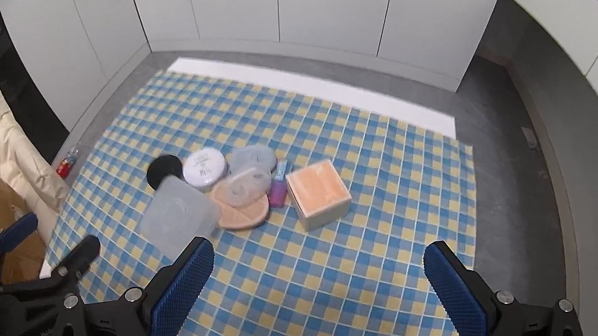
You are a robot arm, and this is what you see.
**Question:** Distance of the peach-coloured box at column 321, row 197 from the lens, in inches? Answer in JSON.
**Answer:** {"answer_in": 9.6}

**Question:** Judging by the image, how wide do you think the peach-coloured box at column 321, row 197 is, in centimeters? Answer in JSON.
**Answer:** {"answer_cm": 5.4}

